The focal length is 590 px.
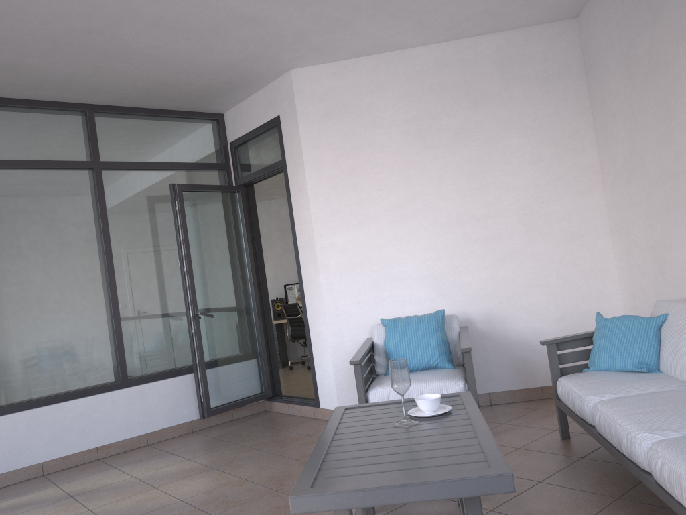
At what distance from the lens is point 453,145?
4.72m

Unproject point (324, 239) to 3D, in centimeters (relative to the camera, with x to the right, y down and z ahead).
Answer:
(-15, -14, 482)

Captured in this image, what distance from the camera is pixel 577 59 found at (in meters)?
4.63

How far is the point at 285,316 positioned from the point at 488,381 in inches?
190

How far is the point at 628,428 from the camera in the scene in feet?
7.88

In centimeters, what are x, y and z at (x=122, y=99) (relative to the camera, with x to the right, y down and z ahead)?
(-186, -133, 502)

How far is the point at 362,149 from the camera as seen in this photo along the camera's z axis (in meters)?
4.80

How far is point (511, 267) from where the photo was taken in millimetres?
4656

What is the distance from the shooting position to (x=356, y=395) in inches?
188

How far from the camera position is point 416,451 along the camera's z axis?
2211 millimetres

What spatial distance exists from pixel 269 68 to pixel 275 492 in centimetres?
319

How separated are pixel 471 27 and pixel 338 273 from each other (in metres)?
2.16

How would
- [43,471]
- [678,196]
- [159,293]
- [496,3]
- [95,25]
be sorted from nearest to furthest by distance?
1. [678,196]
2. [95,25]
3. [496,3]
4. [43,471]
5. [159,293]

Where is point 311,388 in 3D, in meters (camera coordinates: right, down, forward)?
(-0.37, 1.56, 7.09)

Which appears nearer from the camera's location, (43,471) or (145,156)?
(43,471)

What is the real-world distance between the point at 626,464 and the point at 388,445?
1002mm

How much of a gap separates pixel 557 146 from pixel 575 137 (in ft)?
0.51

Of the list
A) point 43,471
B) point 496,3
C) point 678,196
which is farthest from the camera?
point 43,471

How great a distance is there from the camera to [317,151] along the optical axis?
484cm

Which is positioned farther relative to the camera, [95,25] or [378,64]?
[378,64]

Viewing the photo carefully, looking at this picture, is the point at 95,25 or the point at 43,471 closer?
the point at 95,25

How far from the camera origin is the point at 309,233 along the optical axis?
16.0 feet

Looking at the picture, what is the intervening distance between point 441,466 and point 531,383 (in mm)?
2864
